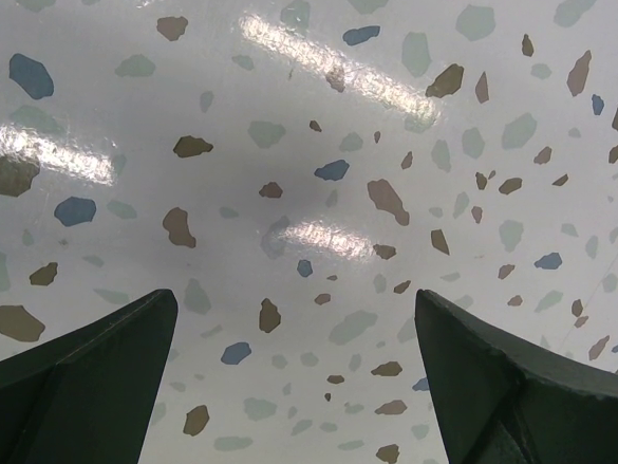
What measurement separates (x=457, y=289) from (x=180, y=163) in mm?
161

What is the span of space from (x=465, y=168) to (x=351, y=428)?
6.52 inches

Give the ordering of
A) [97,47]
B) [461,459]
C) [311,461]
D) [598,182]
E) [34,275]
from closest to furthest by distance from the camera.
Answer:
[461,459], [97,47], [34,275], [598,182], [311,461]

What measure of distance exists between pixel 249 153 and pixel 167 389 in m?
0.126

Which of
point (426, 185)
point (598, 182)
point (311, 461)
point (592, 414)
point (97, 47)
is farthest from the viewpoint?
point (311, 461)

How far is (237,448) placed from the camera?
23.2 cm

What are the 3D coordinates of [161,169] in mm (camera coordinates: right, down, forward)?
(-61, -26, 169)

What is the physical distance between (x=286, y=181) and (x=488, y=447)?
0.128 m

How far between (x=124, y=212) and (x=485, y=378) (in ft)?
0.485

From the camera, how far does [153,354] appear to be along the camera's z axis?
0.419ft

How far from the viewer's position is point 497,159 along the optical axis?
0.206 meters

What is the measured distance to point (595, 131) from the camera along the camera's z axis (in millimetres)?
214

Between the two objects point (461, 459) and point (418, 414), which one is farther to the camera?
point (418, 414)

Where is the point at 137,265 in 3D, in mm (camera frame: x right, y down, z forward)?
(-75, 15, 182)

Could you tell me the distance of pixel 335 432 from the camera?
24.6 cm

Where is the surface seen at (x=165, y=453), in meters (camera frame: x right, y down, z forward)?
(-0.077, 0.119, 0.222)

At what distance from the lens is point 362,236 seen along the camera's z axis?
20.3cm

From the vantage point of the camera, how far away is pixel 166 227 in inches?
7.03

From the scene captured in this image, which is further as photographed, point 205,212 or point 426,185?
point 426,185

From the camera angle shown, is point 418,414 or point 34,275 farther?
point 418,414

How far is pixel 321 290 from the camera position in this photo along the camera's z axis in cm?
20.8

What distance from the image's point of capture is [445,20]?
0.574ft

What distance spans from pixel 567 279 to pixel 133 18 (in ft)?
0.872
